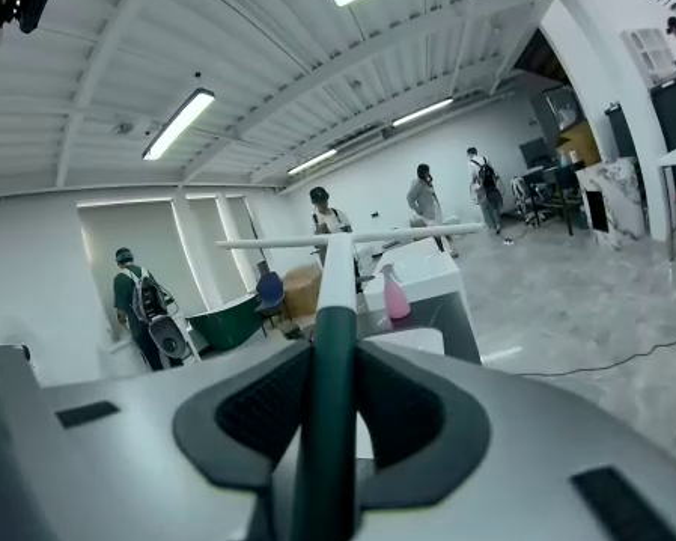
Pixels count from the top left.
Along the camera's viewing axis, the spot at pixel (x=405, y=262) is 2.16 m out.
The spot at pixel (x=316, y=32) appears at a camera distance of 1.35 m.
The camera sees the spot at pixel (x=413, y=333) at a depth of 0.71 m.
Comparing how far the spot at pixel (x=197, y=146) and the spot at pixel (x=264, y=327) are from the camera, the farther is the spot at pixel (x=264, y=327).
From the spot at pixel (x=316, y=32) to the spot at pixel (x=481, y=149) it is 3.85 m.
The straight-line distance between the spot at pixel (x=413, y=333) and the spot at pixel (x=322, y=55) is 2.63 m.
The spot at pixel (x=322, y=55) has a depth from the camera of 1.68 m.
